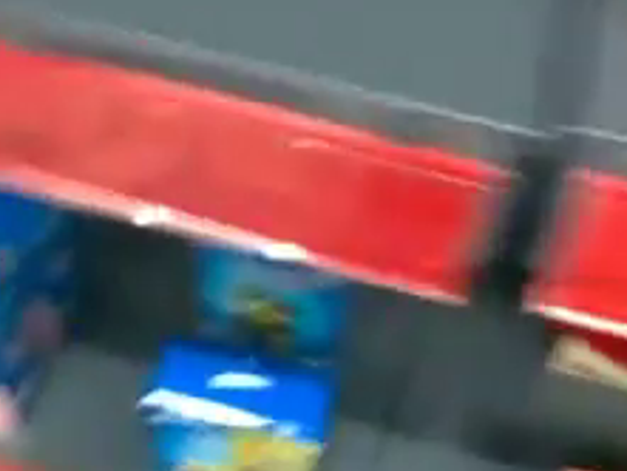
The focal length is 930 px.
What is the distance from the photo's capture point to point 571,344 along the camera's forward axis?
62.3 cm

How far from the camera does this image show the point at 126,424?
56.5cm

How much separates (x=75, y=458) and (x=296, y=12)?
1.245 feet

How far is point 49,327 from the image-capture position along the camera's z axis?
0.565m

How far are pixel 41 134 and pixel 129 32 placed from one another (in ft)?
0.120

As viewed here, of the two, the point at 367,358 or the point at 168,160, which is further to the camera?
the point at 367,358

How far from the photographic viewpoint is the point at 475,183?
0.767 feet

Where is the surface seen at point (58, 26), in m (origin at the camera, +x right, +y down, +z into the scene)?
(-0.070, -0.056, 0.254)

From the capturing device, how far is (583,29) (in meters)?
0.253

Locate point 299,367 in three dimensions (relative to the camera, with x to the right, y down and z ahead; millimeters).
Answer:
(-9, 70, 488)

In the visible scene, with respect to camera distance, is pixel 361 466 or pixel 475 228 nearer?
pixel 475 228

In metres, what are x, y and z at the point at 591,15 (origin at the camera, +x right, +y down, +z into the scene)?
(0.071, -0.056, 0.257)

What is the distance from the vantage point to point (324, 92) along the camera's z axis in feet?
0.777

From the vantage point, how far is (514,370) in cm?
62.5

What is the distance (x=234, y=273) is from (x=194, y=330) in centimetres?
6.9

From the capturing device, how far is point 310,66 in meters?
0.243

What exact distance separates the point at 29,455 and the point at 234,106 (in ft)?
1.266

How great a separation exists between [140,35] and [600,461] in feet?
1.502

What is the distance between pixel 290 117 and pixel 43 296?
353mm

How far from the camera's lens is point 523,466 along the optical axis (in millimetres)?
591

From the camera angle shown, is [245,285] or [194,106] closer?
[194,106]
